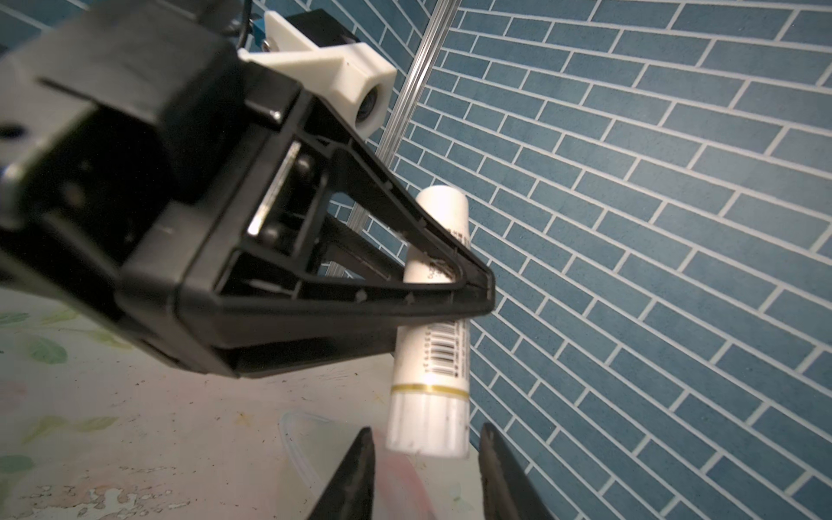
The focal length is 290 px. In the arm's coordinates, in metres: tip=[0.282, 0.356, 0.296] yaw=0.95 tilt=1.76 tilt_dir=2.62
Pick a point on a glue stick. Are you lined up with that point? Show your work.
Glue stick: pixel (432, 360)
Going straight down, the gripper lands at: (419, 440)
Offset right in the image ≈ -0.009 m (measured parallel to the ground, though from here the point appears right of the landing spot)
Offset up in the image ≈ -0.001 m
Image right, in the arm's axes = (cos(yaw), sin(yaw)) = (cos(0.95), sin(0.95)) = (0.582, 0.813)
Image up, in the arm's axes = (-sin(yaw), cos(yaw)) = (-0.813, 0.582)
Move = offset right × image right + offset up × image up = -0.009 × (0.582, 0.813) + (-0.001) × (-0.813, 0.582) = (-0.004, -0.008) m
Target = tip + move = (0.282, 0.356) + (-0.004, -0.008) = (0.278, 0.348) m
Length of the move = √((-0.004)² + (-0.008)²) = 0.009 m
Lined up (within 0.02 m)? 0.009 < 0.02, so yes
